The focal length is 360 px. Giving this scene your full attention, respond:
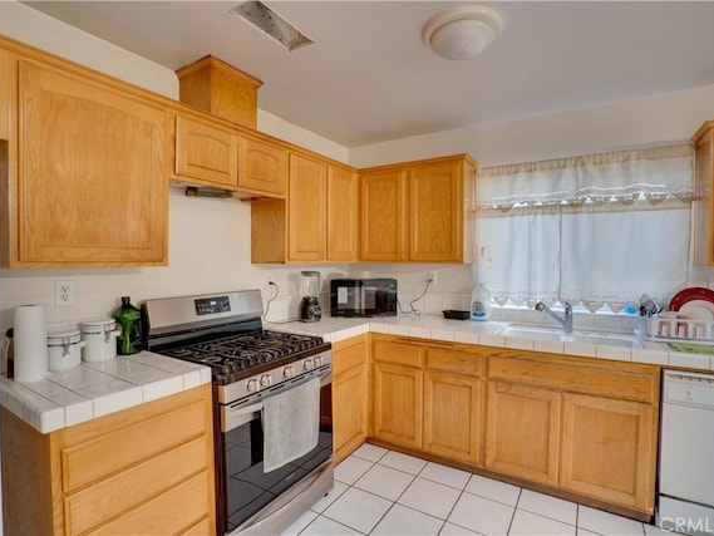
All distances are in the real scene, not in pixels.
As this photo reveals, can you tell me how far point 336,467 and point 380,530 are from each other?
0.62 meters

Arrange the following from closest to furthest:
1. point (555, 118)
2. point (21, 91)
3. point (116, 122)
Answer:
point (21, 91) < point (116, 122) < point (555, 118)

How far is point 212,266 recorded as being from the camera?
2.33 m

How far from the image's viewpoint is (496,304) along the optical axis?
9.21 ft

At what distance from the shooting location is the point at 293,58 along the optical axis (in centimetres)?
192

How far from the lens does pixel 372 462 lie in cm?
248

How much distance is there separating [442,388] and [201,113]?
219 centimetres

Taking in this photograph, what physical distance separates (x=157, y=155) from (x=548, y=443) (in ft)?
8.63

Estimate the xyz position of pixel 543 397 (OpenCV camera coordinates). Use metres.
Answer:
(1.11, 0.76, 2.07)

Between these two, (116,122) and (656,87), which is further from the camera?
(656,87)

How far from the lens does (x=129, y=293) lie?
6.31 feet

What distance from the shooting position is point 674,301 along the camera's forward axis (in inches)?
83.1

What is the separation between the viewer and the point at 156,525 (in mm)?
1409

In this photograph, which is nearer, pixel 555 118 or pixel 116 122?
pixel 116 122

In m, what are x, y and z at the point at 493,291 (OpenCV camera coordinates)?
(1.09, 0.19, 2.81)

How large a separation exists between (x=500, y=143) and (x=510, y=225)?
0.64 meters

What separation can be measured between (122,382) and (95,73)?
1.26 m

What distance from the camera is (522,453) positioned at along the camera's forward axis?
2150 mm

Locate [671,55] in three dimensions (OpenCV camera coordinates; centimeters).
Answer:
(164, -110, 179)

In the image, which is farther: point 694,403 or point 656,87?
point 656,87

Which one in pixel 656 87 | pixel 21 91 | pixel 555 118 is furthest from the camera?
pixel 555 118

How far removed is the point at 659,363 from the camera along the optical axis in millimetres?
1788

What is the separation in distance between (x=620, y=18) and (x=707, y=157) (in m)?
1.06
